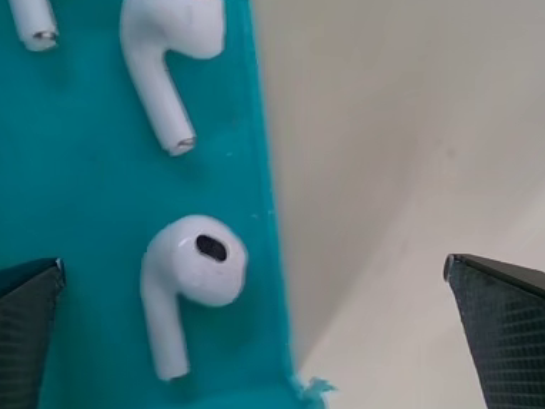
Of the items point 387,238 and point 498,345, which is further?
point 387,238

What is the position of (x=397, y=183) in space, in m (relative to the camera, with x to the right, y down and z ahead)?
(0.027, -0.005, 0.125)

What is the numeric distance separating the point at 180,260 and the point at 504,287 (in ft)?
0.17

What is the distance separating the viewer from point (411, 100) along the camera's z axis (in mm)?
126

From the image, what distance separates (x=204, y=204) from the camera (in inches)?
4.30

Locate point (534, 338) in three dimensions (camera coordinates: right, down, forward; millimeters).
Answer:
(35, 18, 77)

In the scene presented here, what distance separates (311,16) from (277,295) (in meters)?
0.06

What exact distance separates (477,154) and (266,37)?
2.16 inches

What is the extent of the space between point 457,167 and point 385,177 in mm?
18

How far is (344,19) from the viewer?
0.12 meters

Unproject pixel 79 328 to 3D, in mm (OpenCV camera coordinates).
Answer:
(-36, 23, 103)

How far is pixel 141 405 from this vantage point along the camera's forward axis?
106 millimetres

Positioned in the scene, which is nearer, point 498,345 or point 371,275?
point 498,345

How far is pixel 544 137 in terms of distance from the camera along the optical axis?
135 millimetres

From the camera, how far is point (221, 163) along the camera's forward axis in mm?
110

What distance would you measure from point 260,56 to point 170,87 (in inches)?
0.87

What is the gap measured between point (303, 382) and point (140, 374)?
0.110 ft

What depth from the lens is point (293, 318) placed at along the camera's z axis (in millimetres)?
116

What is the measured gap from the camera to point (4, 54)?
0.10 meters

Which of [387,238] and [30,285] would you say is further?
[387,238]

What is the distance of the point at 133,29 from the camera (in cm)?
9.6
